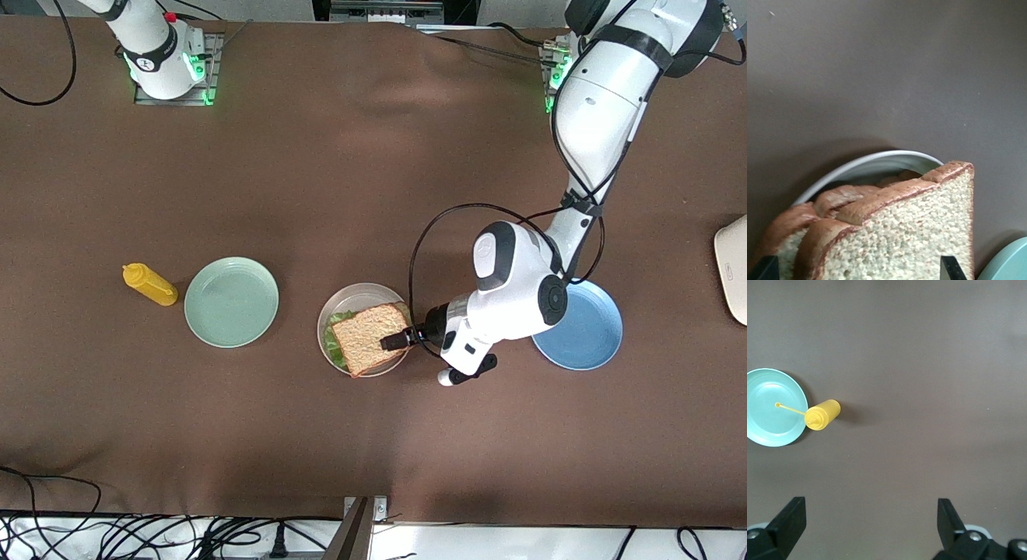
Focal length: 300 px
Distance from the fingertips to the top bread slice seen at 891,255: 3.2 centimeters.
